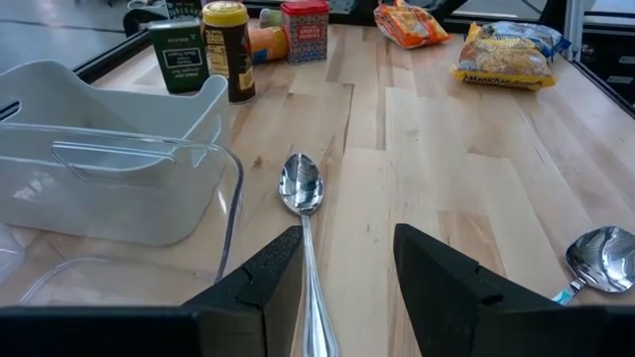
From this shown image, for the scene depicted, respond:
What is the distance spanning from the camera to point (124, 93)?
30.1 centimetres

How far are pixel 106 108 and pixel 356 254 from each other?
0.28 meters

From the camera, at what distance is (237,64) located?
382mm

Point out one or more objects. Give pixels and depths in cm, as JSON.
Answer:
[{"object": "spoon", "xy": [301, 188], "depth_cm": 27.2}]

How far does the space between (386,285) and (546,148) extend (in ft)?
0.87

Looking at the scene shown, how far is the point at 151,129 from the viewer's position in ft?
1.04

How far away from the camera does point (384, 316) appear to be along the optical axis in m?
0.21

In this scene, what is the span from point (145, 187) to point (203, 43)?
256mm

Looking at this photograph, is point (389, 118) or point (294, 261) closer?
point (294, 261)

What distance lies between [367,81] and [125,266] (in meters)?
0.37

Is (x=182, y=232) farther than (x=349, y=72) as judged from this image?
No

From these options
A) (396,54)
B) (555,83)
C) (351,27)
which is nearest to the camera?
(555,83)

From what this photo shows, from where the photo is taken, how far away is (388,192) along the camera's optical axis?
0.964 ft

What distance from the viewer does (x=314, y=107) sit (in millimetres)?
405

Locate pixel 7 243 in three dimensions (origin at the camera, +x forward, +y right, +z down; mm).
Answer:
(242, -238, 47)

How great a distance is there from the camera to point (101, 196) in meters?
0.22

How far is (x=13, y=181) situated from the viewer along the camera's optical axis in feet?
0.70

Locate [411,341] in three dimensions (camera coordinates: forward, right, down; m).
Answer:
(0.196, 0.056, 0.098)
